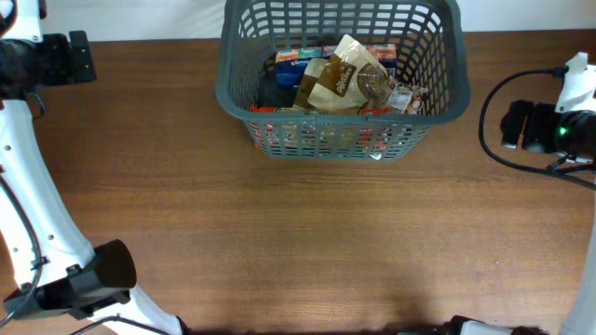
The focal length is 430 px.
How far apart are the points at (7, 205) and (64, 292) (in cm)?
12.9
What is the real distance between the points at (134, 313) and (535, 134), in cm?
58.4
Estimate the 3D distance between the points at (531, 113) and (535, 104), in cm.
1.2
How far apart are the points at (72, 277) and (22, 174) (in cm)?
11.1
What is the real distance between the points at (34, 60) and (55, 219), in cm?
21.1
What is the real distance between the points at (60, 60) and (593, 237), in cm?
65.7
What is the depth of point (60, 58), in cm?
55.7
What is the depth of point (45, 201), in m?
0.417
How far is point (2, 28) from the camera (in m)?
0.475
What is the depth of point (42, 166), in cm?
43.8
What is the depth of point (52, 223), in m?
0.418
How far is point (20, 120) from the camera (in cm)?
41.5
